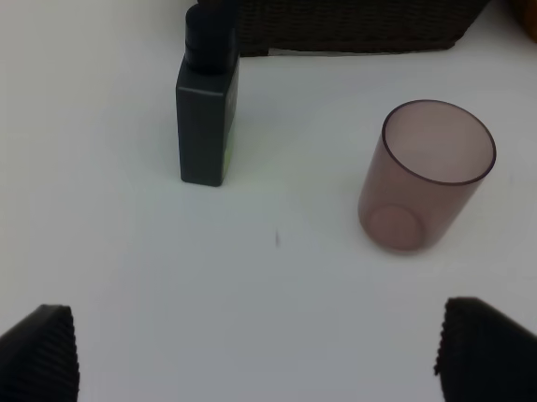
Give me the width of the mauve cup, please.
0.066 m
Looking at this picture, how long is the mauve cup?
0.108 m
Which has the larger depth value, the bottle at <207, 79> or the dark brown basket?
the dark brown basket
